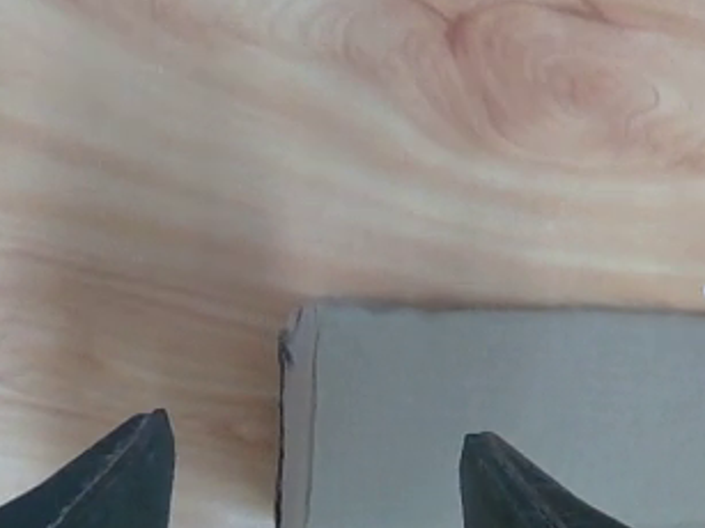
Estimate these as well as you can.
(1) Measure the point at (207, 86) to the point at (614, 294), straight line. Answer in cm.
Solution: roughly 12.0cm
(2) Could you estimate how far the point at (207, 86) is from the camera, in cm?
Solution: About 21.1cm from the camera.
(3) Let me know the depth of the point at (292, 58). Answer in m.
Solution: It's roughly 0.218m from the lens.
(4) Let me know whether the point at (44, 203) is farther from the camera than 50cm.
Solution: nope
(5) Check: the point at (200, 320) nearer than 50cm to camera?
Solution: yep
